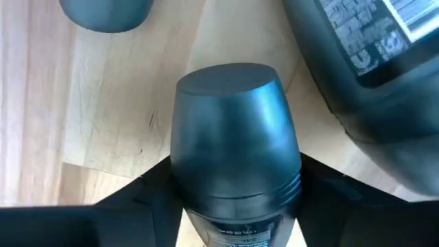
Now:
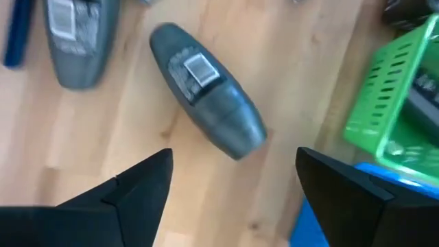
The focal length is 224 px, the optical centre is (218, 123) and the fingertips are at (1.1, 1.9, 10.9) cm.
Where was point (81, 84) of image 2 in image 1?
[114, 24]
